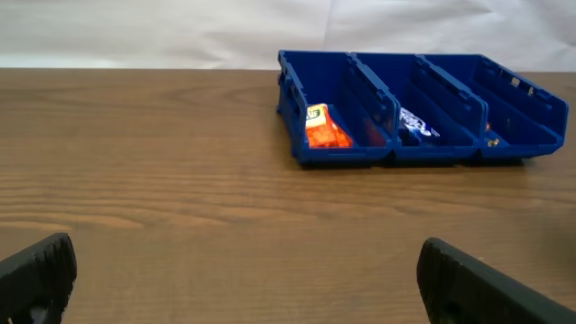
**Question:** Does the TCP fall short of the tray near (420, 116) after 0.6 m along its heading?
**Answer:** No.

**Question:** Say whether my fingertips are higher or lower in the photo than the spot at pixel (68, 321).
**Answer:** Higher.

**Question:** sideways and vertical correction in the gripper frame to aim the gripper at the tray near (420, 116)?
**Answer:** 21.1 cm to the right, 11.8 cm down.

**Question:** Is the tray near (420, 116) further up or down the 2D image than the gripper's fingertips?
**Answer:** Up.

